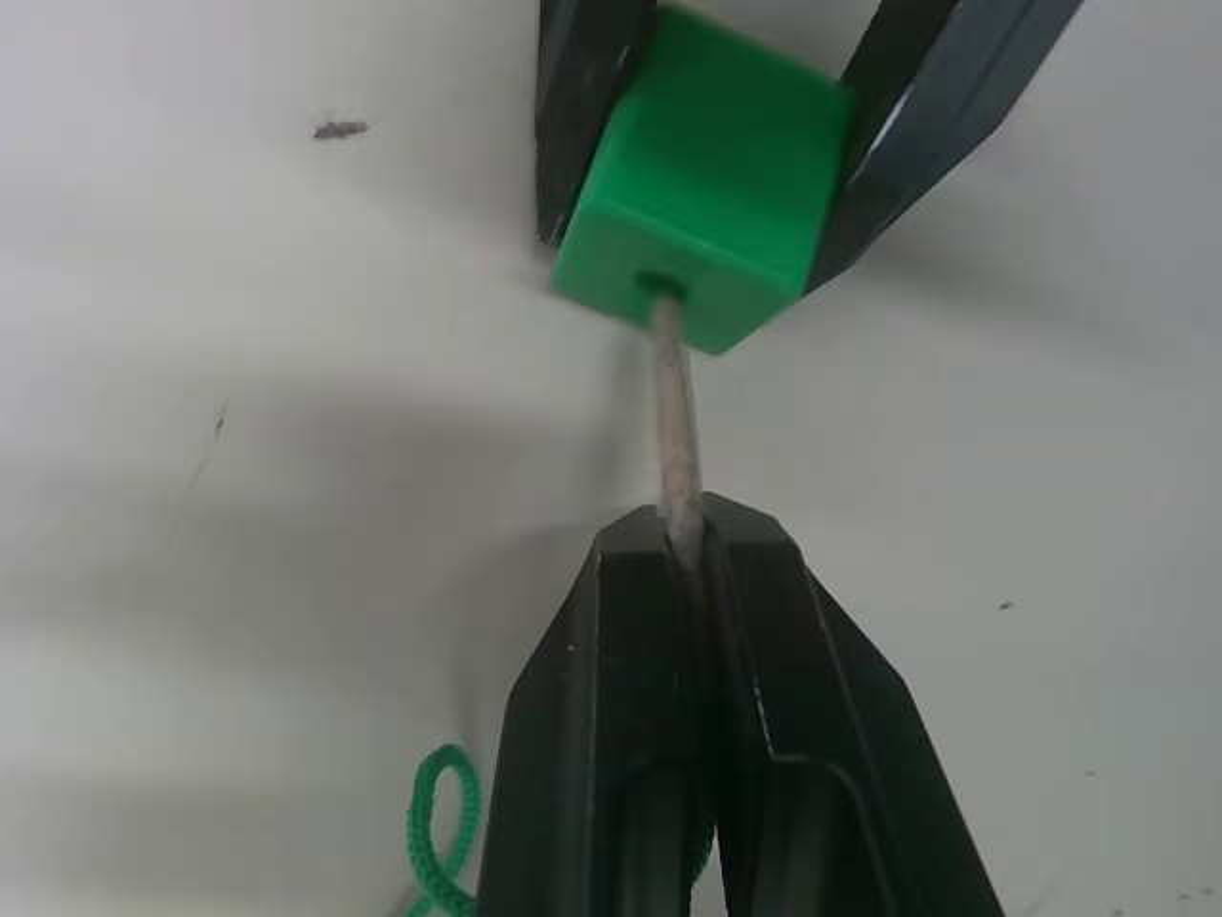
**Hey, how wide's the green block? Give it in millimetres.**
28

**please estimate depth for the green block
Give it in millimetres.**
89

